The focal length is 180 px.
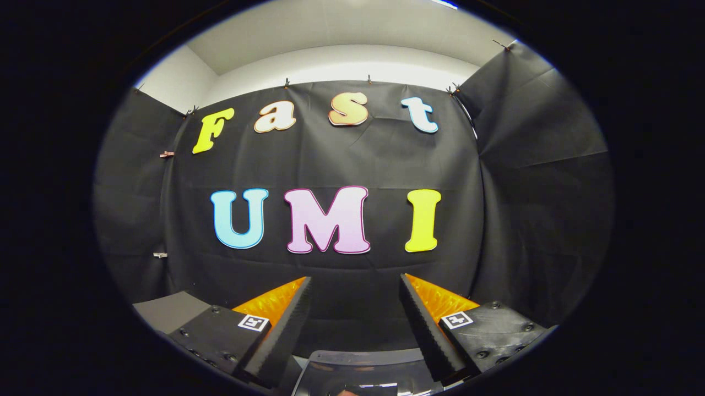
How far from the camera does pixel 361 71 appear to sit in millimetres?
783

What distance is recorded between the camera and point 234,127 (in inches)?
28.26

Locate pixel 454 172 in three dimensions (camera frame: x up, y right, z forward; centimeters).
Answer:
(17.4, 45.5, 73.6)

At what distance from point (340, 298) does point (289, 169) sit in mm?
674

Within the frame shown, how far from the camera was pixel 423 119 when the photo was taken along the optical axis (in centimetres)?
76.3

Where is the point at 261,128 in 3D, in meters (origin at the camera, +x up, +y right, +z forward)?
(0.437, -0.465, 0.724)

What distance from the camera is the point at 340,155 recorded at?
73.0cm

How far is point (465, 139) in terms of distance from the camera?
2.500 ft

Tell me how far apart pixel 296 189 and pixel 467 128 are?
964 millimetres

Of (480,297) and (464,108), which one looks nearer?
(480,297)

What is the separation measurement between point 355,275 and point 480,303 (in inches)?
26.63

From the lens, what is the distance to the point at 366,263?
69.5 cm

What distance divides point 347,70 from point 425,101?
20.11 inches

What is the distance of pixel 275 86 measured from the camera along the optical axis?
74.9 centimetres

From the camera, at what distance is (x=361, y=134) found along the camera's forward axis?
743 mm

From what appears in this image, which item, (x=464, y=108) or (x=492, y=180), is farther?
(x=464, y=108)
